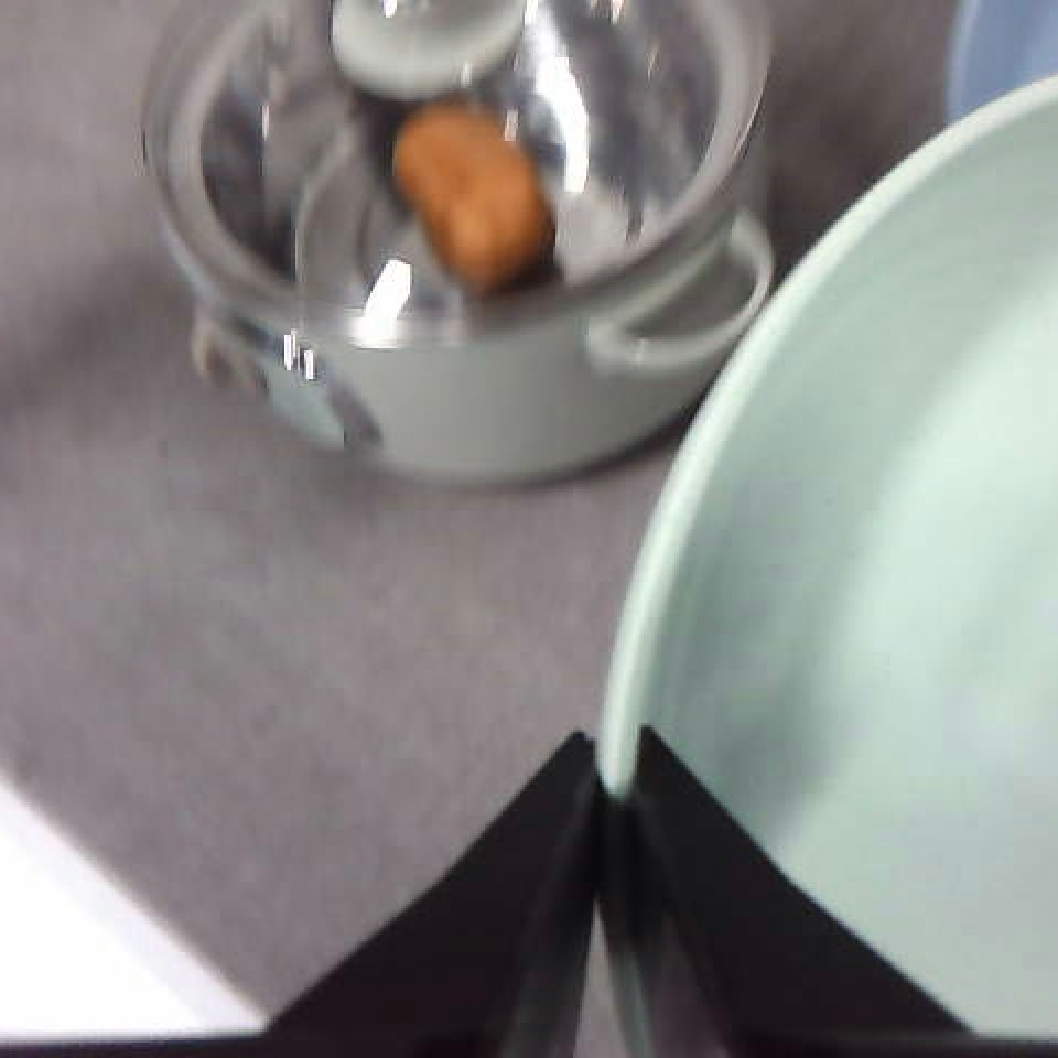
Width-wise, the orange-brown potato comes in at 52 mm.
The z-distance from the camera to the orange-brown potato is 408 mm.
